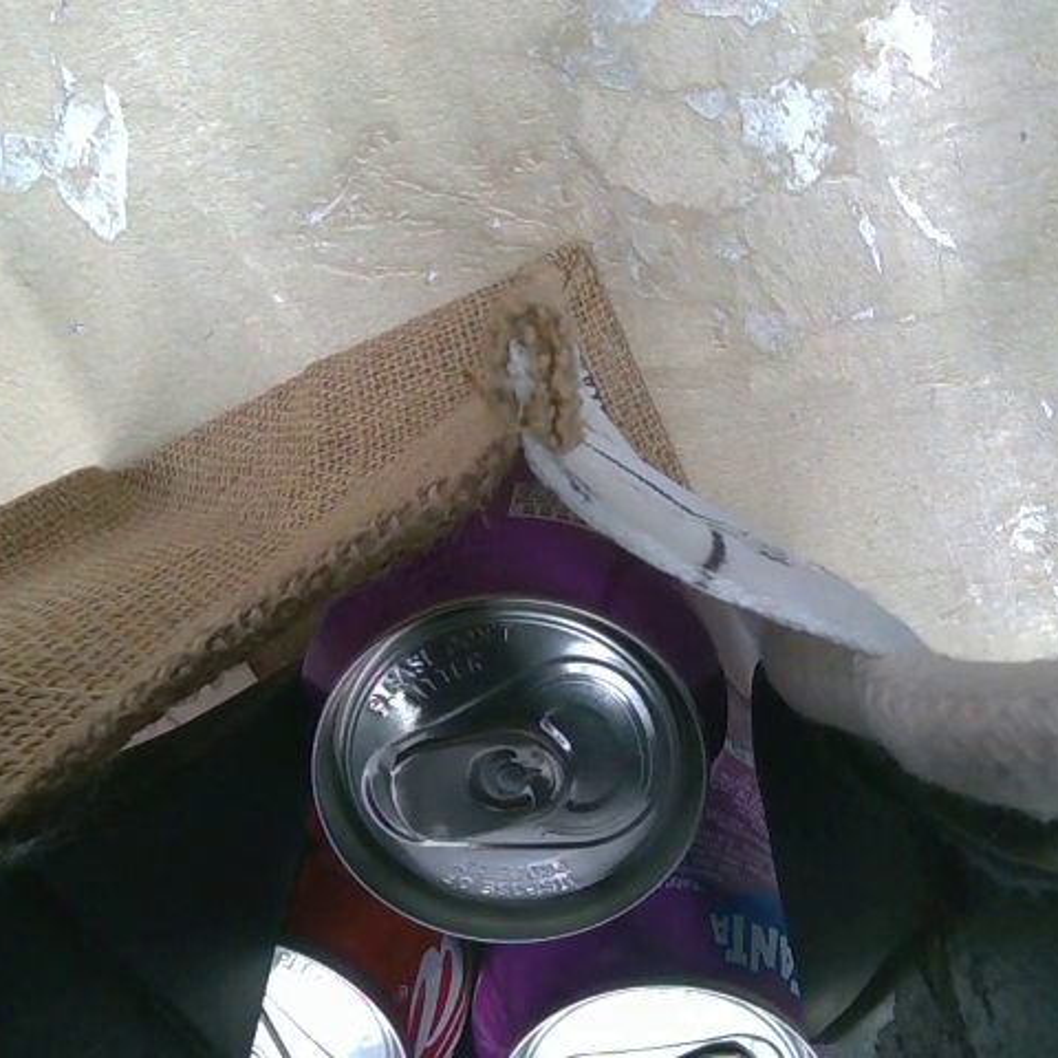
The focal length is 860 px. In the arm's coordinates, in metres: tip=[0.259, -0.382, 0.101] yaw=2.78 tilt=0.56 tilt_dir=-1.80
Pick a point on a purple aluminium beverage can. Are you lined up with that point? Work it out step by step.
Purple aluminium beverage can: at (713, 935)
Spot straight below the gripper: (541, 680)
Error right in the image ≈ 0.029 m
Error up in the image ≈ -0.032 m
Image right, in the arm's axes = (cos(yaw), sin(yaw)) = (cos(2.78), sin(2.78)) = (-0.935, 0.354)
Image up, in the arm's axes = (-sin(yaw), cos(yaw)) = (-0.354, -0.935)
Move = error right × image right + error up × image up = 0.029 × (-0.935, 0.354) + (-0.032) × (-0.354, -0.935) = (-0.016, 0.040) m
Target = tip + move = (0.259, -0.382) + (-0.016, 0.040) = (0.243, -0.342) m
Length of the move = √((-0.016)² + 0.040²) = 0.043 m
Lined up (within 0.02 m)? 0.043 ≥ 0.02, so no
